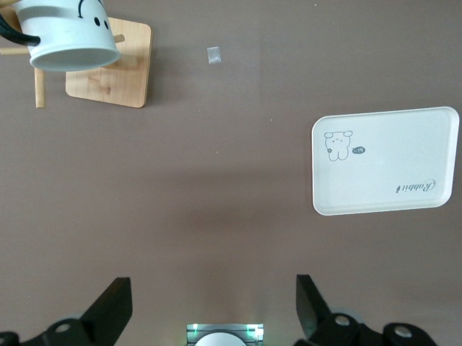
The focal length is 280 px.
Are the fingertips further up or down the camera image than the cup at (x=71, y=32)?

Down.

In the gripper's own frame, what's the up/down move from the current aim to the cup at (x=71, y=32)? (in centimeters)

Up 19.8 centimeters.

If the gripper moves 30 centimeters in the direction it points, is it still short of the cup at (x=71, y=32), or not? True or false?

False.

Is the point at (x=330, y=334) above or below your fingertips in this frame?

Below.

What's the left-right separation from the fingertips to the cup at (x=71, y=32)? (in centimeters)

Left 15.5 centimeters.

